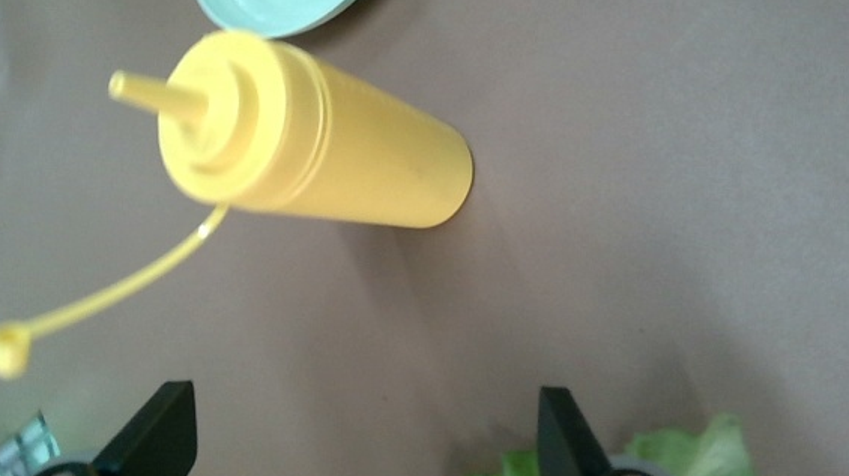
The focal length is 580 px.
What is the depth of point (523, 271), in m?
0.309
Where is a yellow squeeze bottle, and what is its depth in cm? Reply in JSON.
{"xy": [266, 129], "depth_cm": 19.0}
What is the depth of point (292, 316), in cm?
37.9
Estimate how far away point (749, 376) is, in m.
0.254
